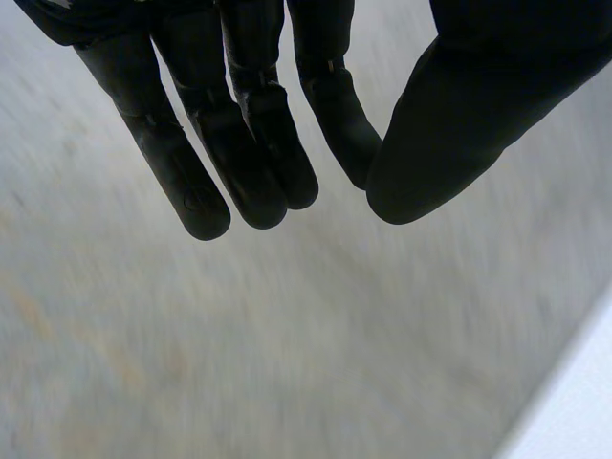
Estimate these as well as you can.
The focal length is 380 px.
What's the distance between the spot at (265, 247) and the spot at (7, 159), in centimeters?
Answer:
~40.1 cm
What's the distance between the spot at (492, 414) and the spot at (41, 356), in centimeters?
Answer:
~62.1 cm
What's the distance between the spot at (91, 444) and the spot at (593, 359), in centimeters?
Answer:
~65.1 cm
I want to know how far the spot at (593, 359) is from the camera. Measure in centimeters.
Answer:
~49.0 cm
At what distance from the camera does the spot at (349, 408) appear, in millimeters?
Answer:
~512 mm
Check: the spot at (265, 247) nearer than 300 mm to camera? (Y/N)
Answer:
N
